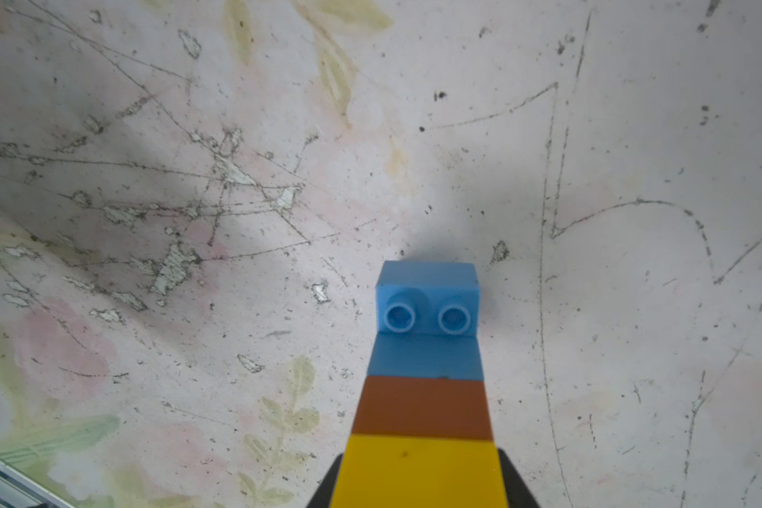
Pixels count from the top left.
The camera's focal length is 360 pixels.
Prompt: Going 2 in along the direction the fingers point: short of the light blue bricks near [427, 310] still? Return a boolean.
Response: false

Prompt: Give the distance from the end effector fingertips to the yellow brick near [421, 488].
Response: Approximately 27 mm.

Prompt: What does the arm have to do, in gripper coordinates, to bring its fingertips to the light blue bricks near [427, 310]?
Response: 3 mm to the right, 28 mm up and 31 mm forward.

